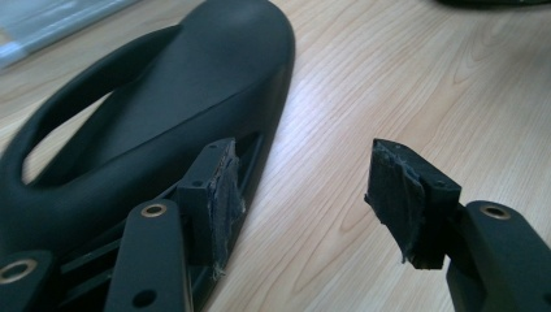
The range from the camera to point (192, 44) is 0.225 metres.
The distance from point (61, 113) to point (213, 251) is 0.162 metres.
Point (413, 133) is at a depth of 0.231 metres.
